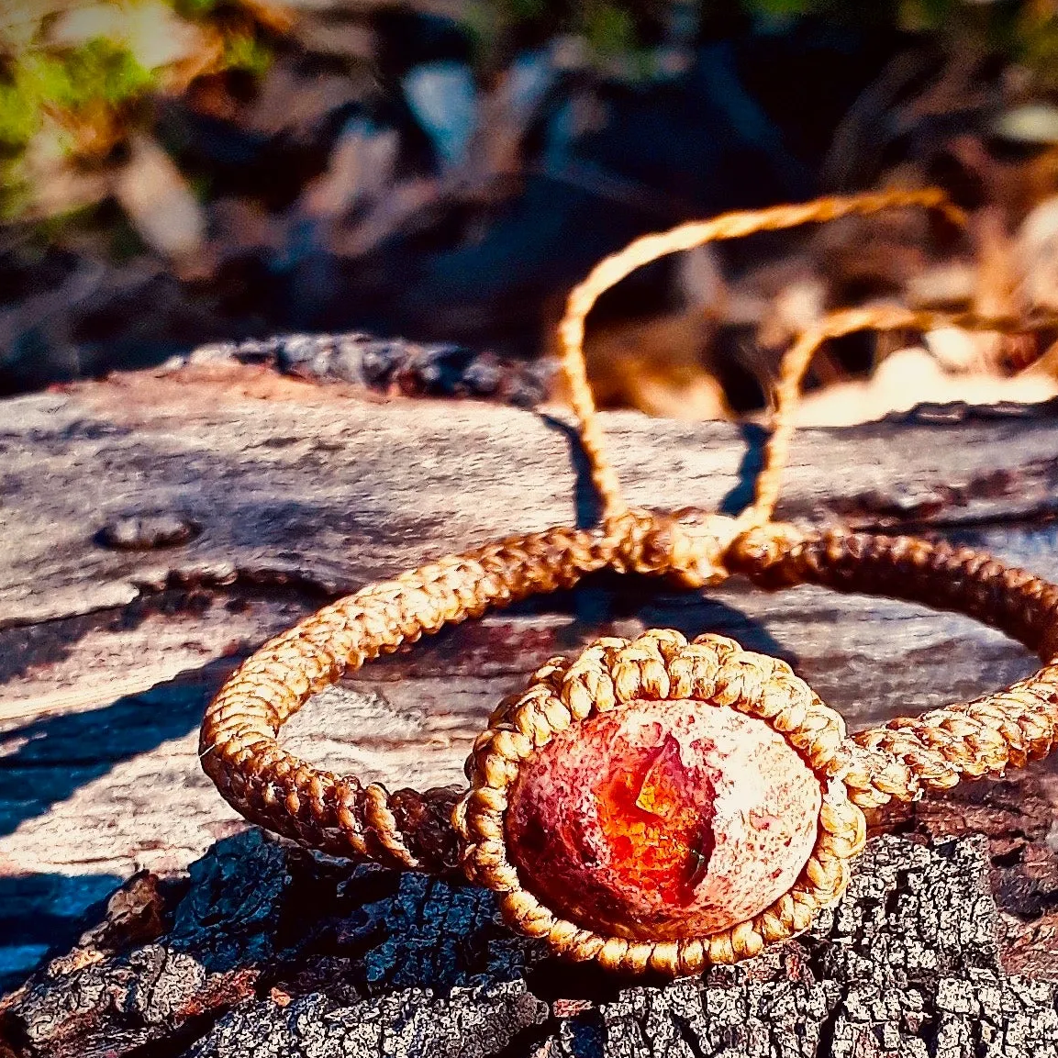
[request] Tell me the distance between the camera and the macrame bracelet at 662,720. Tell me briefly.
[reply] 15.6 cm, roughly.
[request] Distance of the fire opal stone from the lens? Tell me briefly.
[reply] 15.3 cm from the camera.
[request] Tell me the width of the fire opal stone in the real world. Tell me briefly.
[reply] Maybe 2.2 cm.
